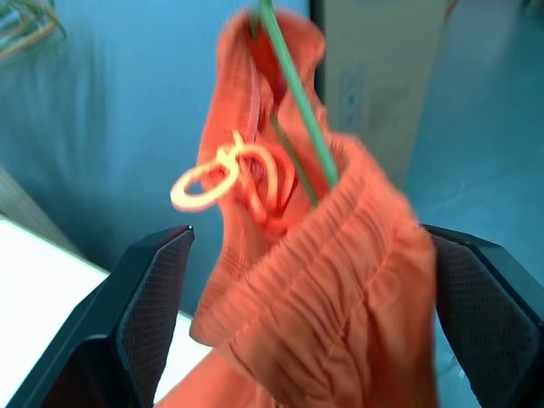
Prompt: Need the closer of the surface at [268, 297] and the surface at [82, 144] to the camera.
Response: the surface at [268, 297]

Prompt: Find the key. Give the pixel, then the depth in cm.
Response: not in the image

